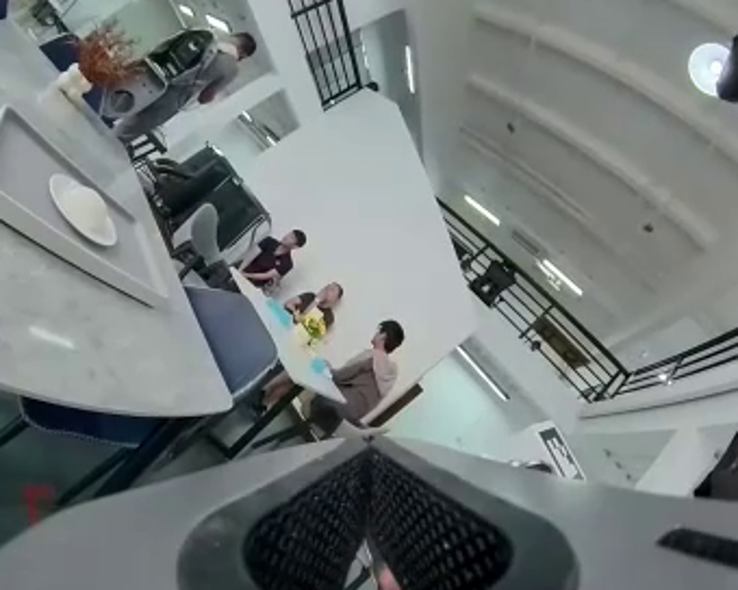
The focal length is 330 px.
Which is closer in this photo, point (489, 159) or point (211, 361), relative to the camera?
point (211, 361)

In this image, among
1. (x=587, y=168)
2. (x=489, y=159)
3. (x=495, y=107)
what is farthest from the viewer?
(x=489, y=159)

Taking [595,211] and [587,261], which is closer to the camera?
[595,211]

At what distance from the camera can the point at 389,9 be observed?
13.088ft

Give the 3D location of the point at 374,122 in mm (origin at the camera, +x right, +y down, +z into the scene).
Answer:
(83, -2385, 4182)

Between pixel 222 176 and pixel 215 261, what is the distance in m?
1.959

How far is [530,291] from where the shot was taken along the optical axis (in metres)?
4.884

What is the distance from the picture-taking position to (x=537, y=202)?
5918mm

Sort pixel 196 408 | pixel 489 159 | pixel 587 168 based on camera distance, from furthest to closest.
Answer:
pixel 489 159, pixel 587 168, pixel 196 408

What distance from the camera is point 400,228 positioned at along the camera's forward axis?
3.528 m

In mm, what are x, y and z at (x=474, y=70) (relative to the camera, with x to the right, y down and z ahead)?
(1968, -4122, 5144)

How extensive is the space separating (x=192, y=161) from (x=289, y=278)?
197.0cm

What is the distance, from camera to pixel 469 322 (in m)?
3.159

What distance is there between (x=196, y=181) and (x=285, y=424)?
2.785m

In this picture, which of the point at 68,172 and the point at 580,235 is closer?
the point at 68,172

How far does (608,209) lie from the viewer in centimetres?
470.4

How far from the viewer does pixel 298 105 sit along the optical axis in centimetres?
437.9

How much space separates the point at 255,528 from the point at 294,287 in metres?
3.322

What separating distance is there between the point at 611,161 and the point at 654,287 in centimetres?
234.5

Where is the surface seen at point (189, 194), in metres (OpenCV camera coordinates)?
(-1.977, -1.102, 3.243)

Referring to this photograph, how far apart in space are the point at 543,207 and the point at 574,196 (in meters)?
0.735

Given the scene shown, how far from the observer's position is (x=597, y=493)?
66 mm

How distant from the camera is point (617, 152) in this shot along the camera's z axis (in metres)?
4.086
